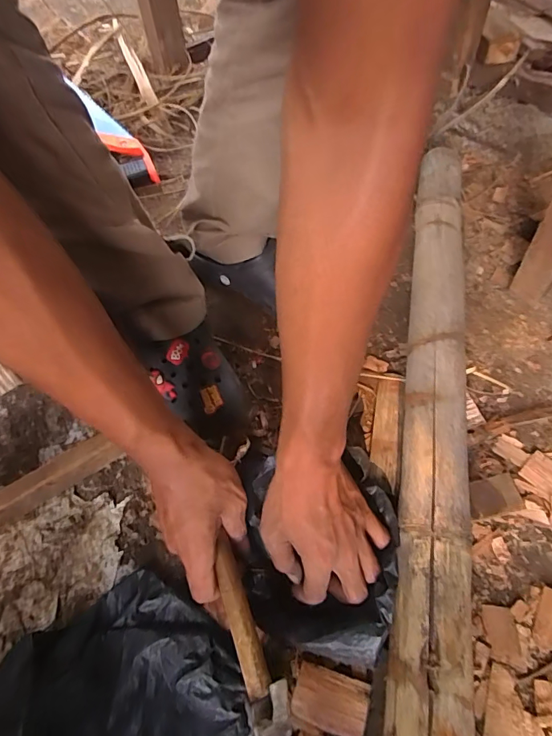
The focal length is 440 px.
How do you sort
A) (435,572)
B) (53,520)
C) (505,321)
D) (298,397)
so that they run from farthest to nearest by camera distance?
(505,321) → (53,520) → (435,572) → (298,397)

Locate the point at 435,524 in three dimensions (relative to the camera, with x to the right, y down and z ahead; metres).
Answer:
(0.133, 0.130, 0.364)

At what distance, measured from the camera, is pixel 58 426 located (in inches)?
19.74

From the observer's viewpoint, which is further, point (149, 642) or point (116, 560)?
point (116, 560)

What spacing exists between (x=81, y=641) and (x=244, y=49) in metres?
0.492

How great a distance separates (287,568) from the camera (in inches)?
15.30

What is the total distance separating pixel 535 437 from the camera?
471 millimetres

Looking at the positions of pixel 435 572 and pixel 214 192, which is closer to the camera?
pixel 435 572

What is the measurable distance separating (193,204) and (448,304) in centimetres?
31.8

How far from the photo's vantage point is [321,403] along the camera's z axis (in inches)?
12.10

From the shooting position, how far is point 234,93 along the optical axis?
36.6 cm

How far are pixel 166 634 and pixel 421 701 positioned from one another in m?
0.208

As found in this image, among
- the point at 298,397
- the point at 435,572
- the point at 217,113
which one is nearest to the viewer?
the point at 298,397

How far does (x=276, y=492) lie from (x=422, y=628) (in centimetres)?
14.6

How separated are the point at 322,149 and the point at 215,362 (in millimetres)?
290

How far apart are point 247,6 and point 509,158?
0.640m

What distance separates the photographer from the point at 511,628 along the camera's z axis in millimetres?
378

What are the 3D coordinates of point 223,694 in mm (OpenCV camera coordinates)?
(-43, 266, 358)

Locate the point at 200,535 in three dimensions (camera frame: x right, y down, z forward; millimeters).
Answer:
(-59, 130, 341)

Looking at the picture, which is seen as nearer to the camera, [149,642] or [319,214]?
[319,214]

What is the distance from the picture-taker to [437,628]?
12.75 inches

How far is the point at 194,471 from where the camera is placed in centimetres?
33.7

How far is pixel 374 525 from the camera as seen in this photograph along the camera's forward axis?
0.381 meters
